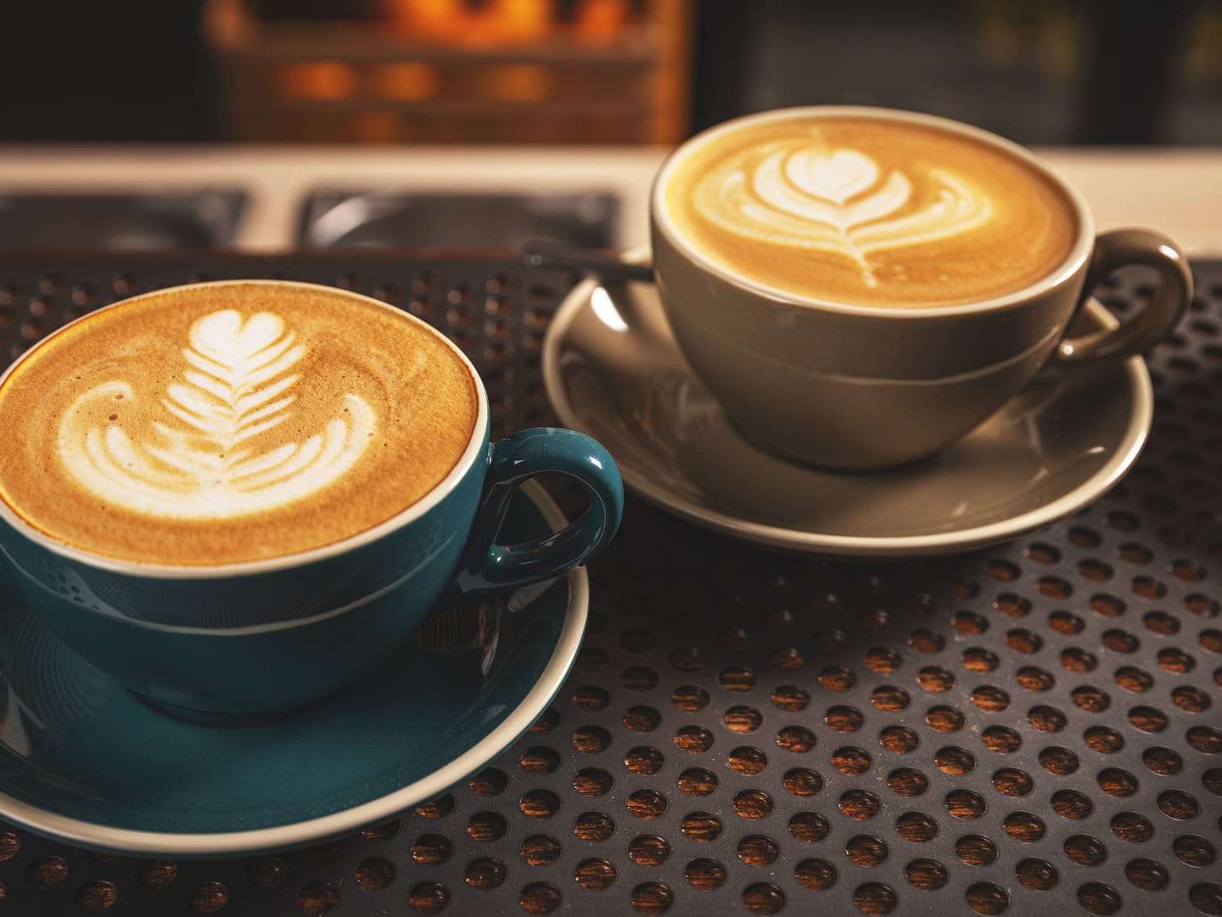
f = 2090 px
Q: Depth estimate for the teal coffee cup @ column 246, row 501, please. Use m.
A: Approx. 0.432 metres
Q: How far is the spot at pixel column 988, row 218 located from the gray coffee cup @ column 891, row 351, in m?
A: Approx. 0.062 metres
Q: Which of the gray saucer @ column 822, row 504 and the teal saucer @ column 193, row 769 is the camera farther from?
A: The gray saucer
